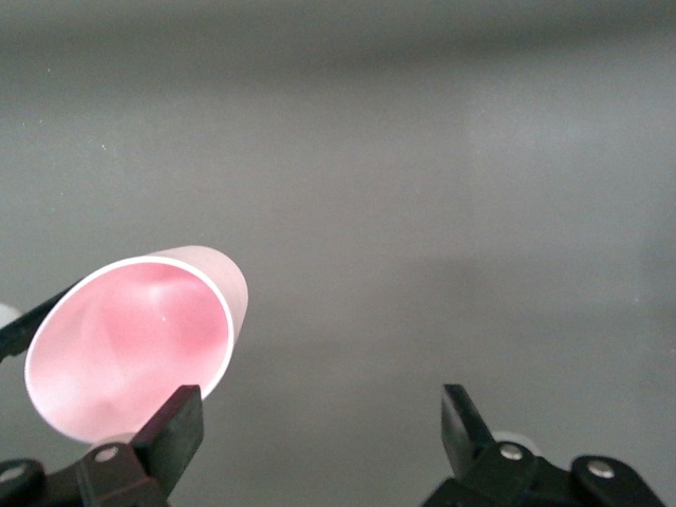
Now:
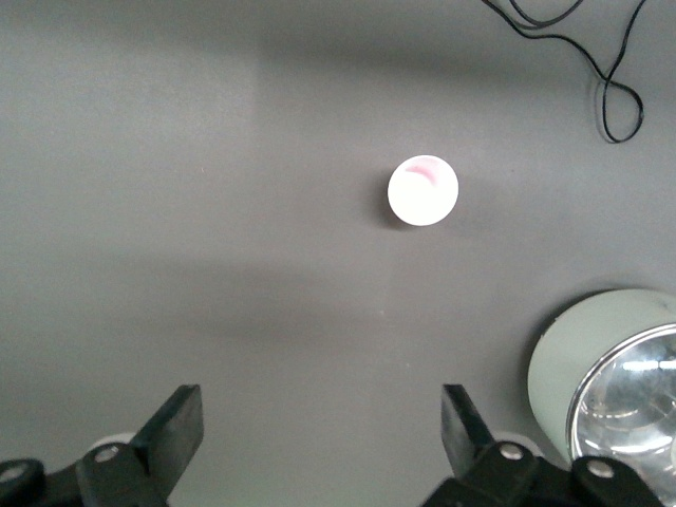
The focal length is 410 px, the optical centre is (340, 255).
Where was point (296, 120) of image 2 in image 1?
[516, 111]
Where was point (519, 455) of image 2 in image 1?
on the gripper
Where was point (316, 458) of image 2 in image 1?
hidden
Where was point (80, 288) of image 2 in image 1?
[301, 346]
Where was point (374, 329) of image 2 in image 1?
[633, 316]
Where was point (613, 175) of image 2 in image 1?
out of view
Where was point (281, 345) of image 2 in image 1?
[533, 357]
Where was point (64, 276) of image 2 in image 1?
[282, 337]
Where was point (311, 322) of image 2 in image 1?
[563, 325]
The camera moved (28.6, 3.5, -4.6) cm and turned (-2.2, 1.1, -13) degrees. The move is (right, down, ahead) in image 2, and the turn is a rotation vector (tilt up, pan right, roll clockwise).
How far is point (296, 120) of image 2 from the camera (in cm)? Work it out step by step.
Match in image 1: (516, 111)
Lens distortion: small
Without the rotation = (516, 111) rotated by (2.2, -1.1, 13) degrees = (539, 137)
Shift in x = 539 - 296 = 243 px
Pixels from centre = 539 - 340 = 199 px
Depth = (focal length * move right - pixels from centre * move ahead) / shift = (410 * 28.6 - 199 * (-4.6)) / 243 = (11726 - (-915.4)) / 243 = 12641.4 / 243 = 52.0 cm
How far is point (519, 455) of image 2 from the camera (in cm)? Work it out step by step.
Match in image 1: it moves with the camera, so can't triangulate
Estimated depth: about 10.2 cm
